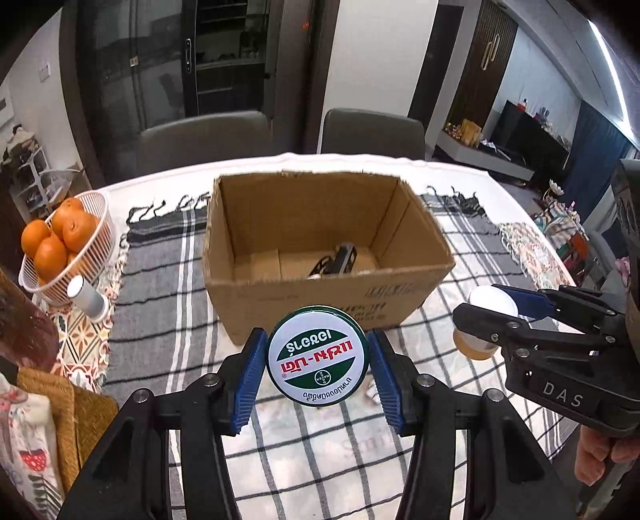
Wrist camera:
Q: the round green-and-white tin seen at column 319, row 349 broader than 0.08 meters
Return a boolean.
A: false
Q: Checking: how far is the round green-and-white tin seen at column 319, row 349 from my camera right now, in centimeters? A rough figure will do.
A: roughly 11 centimeters
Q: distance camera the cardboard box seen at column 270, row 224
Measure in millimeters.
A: roughly 324 millimeters
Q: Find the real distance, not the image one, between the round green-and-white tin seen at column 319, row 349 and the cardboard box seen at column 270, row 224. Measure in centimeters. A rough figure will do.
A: roughly 25 centimeters
